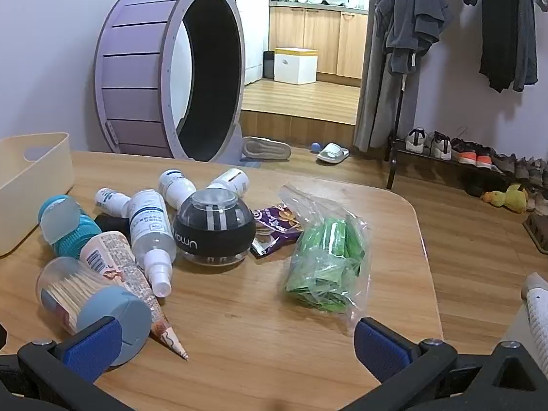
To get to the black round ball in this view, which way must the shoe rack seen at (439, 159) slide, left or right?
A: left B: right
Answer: A: left
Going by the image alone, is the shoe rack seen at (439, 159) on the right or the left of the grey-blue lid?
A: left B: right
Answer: B: right
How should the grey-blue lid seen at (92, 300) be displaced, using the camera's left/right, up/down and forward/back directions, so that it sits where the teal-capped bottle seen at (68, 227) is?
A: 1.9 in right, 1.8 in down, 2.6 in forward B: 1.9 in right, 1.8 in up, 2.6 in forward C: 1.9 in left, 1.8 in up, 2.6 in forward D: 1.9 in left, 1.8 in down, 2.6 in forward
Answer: C: 1.9 in left, 1.8 in up, 2.6 in forward
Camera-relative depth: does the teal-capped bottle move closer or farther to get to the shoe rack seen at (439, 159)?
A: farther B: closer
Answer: A: farther
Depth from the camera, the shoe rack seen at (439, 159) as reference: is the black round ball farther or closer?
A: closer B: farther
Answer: A: closer
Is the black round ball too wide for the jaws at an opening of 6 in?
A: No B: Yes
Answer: A: No
